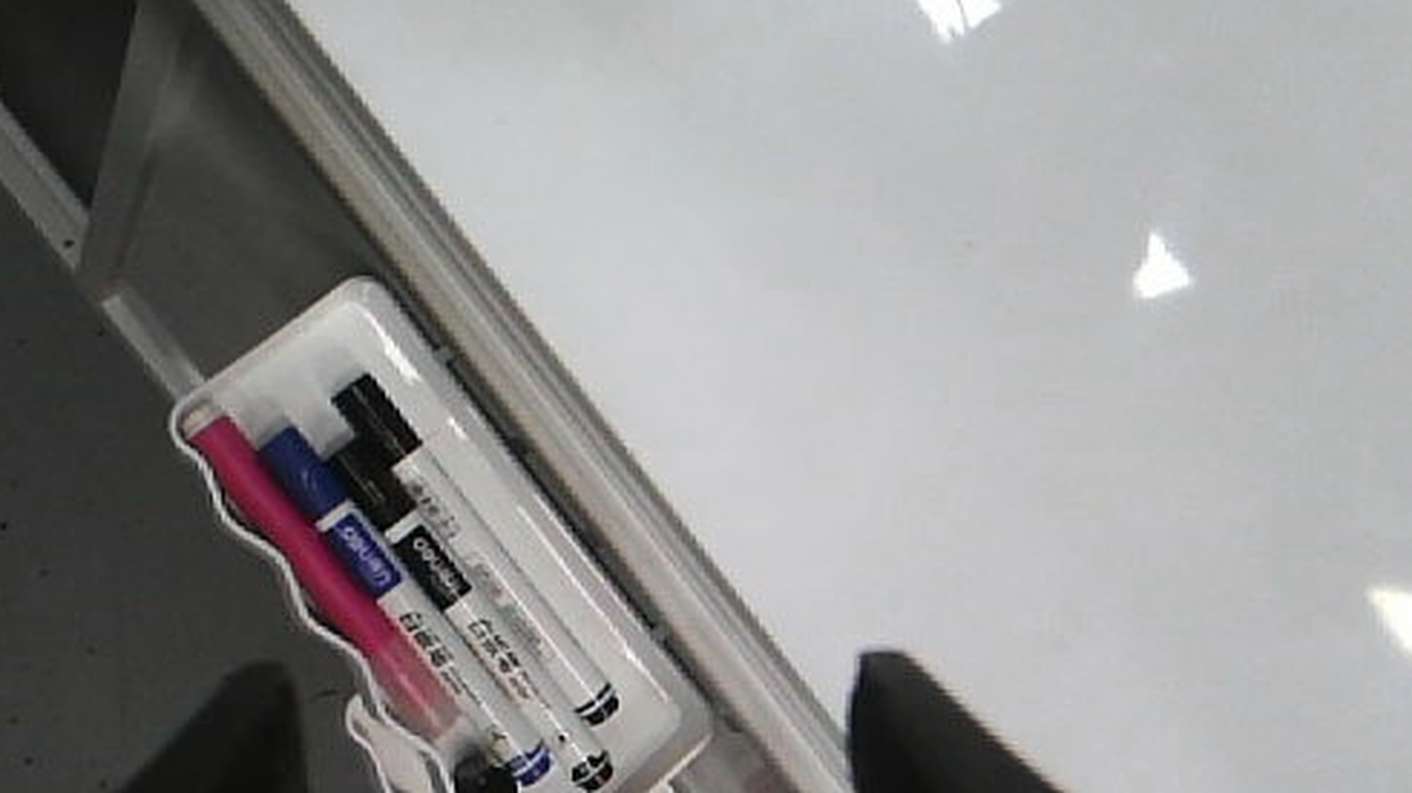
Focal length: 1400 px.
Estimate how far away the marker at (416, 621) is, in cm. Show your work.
Actual size ≈ 14.2 cm
Opposite edges: (274, 438), (539, 778)
Size in the image = √((539 − 274)² + (778 − 438)²) = 431 px
Depth = focal length × actual size ÷ size in the image = 1400 × 14.2 ÷ 431 = 46.1 cm
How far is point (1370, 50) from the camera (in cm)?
26.0
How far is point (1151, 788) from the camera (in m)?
0.316
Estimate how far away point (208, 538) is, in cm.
111.7
